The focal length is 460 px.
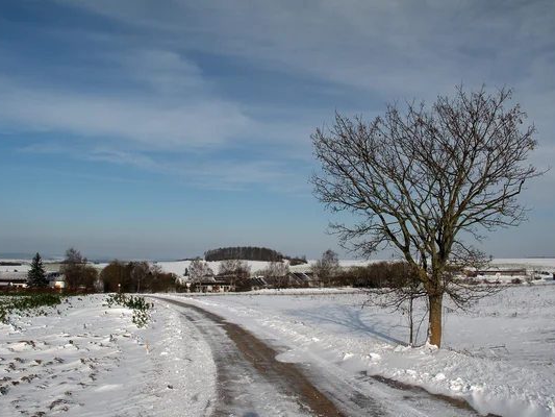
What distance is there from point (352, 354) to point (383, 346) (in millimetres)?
1482

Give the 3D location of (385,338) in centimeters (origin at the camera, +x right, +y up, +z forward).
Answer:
(456, -546, 1931)

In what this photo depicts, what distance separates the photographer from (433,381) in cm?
891

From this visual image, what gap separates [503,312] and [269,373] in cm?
2738

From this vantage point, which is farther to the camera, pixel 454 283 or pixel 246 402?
pixel 454 283

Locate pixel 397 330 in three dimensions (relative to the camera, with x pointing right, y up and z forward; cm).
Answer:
(597, -610, 2286)

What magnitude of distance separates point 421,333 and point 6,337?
1782 cm

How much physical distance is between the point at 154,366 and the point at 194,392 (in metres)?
3.05

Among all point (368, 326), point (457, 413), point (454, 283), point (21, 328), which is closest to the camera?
point (457, 413)

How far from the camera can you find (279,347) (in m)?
14.2

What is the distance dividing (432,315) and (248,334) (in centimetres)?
770

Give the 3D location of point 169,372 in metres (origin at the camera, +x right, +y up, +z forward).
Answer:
(-2.43, -3.68, 10.35)

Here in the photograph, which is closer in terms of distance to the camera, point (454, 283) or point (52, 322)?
point (454, 283)

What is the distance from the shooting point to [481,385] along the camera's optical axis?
827 centimetres

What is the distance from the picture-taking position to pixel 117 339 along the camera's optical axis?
15.7m

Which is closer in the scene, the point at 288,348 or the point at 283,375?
the point at 283,375

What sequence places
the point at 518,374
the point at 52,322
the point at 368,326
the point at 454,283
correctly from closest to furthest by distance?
the point at 518,374, the point at 454,283, the point at 52,322, the point at 368,326

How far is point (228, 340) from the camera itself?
16.0 metres

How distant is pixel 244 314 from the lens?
27.9 meters

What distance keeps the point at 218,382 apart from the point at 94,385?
7.94 feet

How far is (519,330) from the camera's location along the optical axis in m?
22.0

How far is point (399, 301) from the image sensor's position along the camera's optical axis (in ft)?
42.5

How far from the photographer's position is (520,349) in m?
16.6
